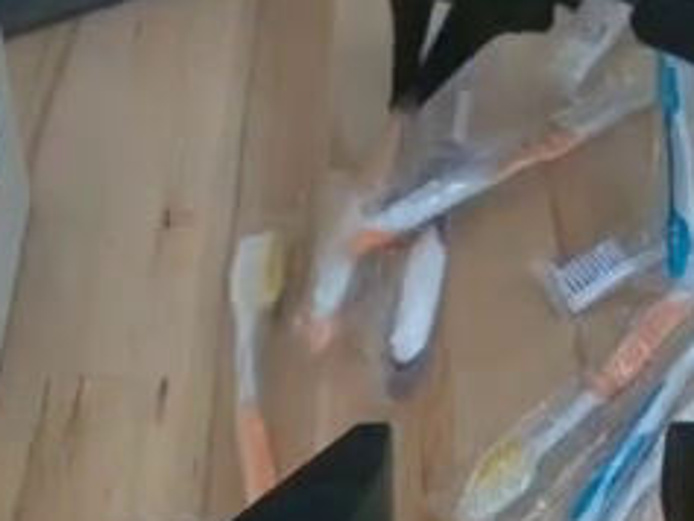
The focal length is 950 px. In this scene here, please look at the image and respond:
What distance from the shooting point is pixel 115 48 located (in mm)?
427

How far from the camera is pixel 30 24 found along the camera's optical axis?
435mm

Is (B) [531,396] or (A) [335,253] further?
(A) [335,253]

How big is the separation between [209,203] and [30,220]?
64 millimetres

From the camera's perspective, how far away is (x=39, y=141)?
1.275 ft

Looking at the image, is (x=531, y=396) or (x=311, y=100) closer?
(x=531, y=396)

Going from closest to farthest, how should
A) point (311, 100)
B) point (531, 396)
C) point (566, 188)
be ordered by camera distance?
point (531, 396) < point (566, 188) < point (311, 100)

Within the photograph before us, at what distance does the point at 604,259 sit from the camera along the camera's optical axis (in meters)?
0.339

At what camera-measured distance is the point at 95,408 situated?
0.307m

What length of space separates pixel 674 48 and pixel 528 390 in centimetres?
12.7

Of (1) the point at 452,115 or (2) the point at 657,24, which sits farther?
(1) the point at 452,115

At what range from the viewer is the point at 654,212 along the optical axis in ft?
1.184

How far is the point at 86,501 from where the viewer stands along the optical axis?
28.7 cm

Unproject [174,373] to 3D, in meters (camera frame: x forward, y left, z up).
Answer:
(0.316, 0.055, -0.037)

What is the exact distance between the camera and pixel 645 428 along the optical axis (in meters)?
0.288

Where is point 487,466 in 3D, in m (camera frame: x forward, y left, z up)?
(0.283, -0.043, -0.063)

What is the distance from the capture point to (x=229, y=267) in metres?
0.346

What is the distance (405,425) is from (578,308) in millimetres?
76

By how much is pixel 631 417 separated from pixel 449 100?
16.7 centimetres

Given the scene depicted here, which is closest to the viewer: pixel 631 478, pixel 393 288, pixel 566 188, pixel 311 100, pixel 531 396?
pixel 631 478

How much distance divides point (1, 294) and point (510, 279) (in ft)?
0.564

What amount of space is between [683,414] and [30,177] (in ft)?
0.832

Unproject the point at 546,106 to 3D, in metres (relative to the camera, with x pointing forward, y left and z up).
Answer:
(0.403, -0.086, 0.066)
